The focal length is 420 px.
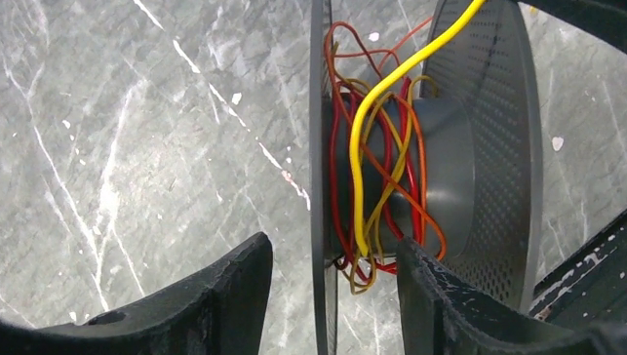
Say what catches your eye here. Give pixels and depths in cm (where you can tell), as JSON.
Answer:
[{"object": "spool", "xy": [485, 150], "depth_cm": 15.8}, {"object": "grey marbled table", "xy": [85, 101], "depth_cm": 33.2}, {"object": "cables", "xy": [392, 184]}]

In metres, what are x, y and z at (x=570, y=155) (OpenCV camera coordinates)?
(0.195, -0.017, 0.302)

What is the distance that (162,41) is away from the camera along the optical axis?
12.90 inches

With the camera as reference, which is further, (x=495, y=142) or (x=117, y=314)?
(x=495, y=142)

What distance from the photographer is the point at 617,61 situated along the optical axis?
300mm

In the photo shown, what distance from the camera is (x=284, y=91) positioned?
0.320 m

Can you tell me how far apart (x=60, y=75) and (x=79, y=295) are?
166 millimetres

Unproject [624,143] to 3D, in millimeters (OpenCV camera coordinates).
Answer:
(237, -26, 299)

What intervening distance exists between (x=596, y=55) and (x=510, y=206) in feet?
0.795

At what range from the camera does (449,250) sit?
0.581ft

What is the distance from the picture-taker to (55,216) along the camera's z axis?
332mm

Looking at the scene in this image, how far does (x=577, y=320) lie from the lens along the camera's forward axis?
0.983ft

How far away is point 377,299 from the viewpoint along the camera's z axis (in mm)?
313

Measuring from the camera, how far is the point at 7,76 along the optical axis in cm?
33.6

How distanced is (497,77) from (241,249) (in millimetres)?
108

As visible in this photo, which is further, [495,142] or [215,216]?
[215,216]

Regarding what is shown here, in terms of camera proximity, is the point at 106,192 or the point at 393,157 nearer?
the point at 393,157

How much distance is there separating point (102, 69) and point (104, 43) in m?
0.020
